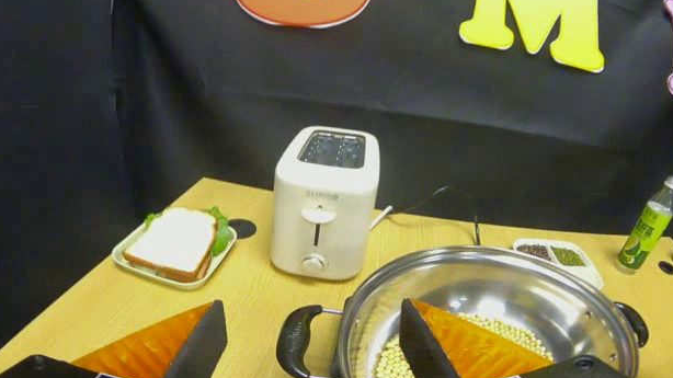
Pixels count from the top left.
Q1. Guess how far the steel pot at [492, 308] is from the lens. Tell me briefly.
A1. From where the picture was taken, the steel pot at [492, 308] is about 341mm away.

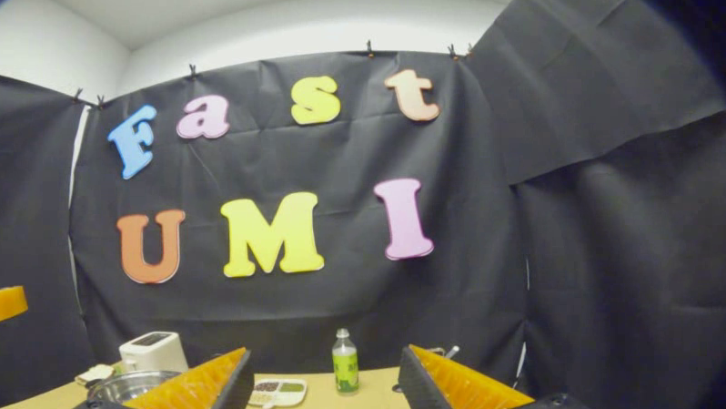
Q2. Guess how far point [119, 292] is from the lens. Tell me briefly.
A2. From where the picture was taken, point [119, 292] is about 765mm away.

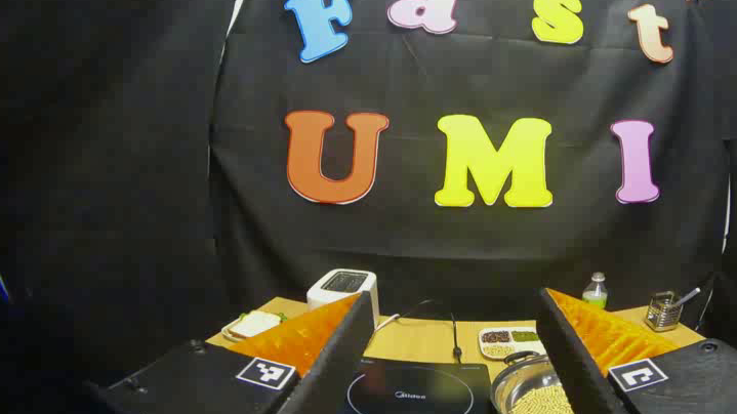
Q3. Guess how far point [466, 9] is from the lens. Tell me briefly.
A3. From where the picture was taken, point [466, 9] is about 825mm away.

